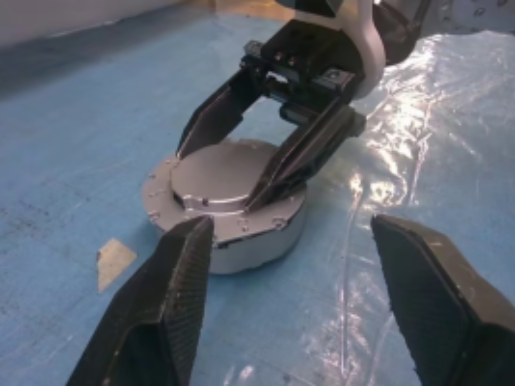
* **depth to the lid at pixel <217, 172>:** 17.3 centimeters
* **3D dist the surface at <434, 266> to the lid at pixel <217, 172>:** 12.2 centimeters
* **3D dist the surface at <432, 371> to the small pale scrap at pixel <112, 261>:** 17.2 centimeters
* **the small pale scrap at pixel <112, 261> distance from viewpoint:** 18.9 centimeters
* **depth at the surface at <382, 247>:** 10.0 centimeters
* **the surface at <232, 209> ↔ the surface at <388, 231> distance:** 8.2 centimeters
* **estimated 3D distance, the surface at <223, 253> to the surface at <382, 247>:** 8.0 centimeters
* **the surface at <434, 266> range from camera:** 7.1 centimeters
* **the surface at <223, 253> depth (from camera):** 15.5 centimeters
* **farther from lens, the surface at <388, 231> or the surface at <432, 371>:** the surface at <388, 231>
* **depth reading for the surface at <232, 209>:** 15.8 centimeters
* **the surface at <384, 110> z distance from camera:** 33.7 centimeters
